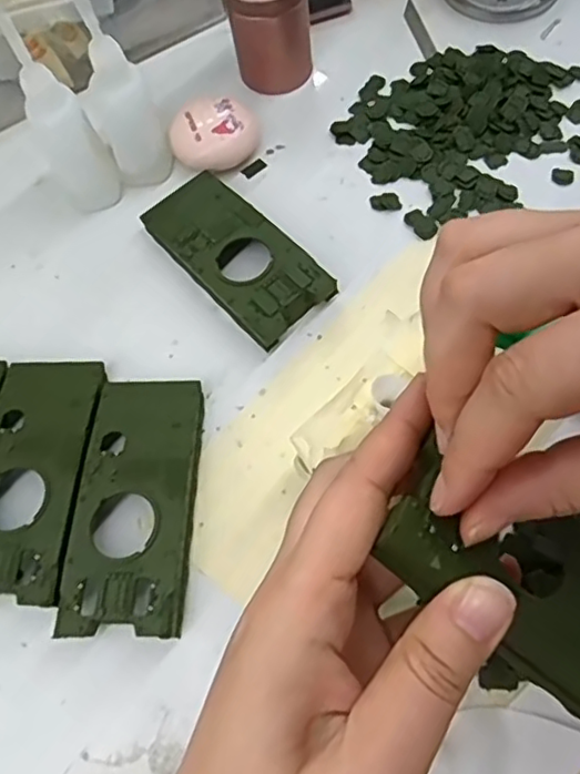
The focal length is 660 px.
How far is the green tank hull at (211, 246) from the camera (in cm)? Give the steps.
Opposite edges: (173, 191), (301, 318)
True size ≈ 9.0 cm
Apparent size = √((301 − 173)² + (318 − 191)²) = 180 px
Distance from the camera = focal length × true size ÷ apparent size = 660 × 9.0 ÷ 180 = 33.0 cm
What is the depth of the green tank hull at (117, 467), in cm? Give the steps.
Opposite edges: (166, 383), (138, 636)
True size ≈ 10.8 cm
Apparent size = √((166 − 138)² + (636 − 383)²) = 255 px
Distance from the camera = focal length × true size ÷ apparent size = 660 × 10.8 ÷ 255 = 28.0 cm
